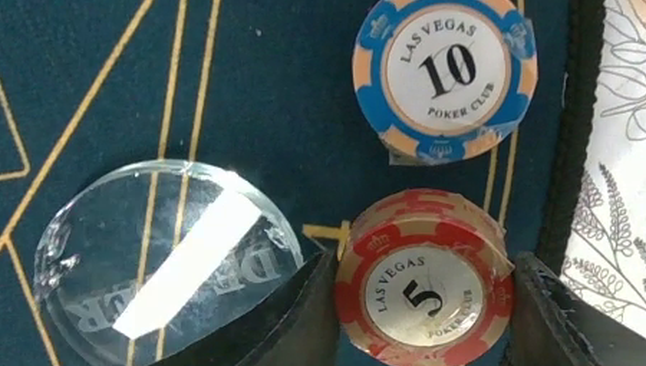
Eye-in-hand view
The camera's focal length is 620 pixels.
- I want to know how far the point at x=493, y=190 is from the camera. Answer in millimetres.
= 157
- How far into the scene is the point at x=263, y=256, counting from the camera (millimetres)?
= 159
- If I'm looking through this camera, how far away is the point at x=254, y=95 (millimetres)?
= 152
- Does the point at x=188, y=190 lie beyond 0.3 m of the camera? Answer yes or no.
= no
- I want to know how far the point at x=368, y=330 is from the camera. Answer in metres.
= 0.136
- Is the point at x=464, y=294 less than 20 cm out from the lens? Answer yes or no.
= yes
